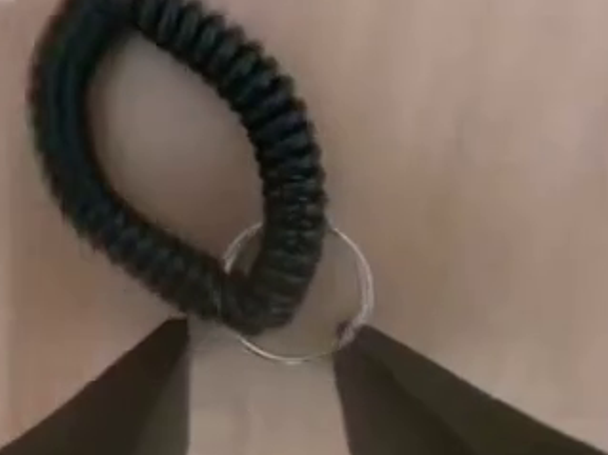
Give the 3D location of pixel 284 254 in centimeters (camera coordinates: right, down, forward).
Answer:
(-0.3, 0.4, 9.7)

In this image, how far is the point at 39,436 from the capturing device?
0.194ft

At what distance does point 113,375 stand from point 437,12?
0.070 meters

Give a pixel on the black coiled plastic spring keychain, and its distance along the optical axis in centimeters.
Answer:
(182, 151), 9.8 centimeters

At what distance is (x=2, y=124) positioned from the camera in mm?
95

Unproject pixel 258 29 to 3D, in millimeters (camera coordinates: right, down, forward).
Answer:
(-7, -30, 95)

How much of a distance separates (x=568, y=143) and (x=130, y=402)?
0.075 m

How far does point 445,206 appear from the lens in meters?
0.102

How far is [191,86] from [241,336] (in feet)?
0.138

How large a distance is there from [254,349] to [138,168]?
0.036 m

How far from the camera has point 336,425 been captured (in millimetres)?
109

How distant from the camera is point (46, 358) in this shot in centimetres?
10.5

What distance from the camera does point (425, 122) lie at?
0.099 meters

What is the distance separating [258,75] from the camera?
93 millimetres

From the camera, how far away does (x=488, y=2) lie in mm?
95
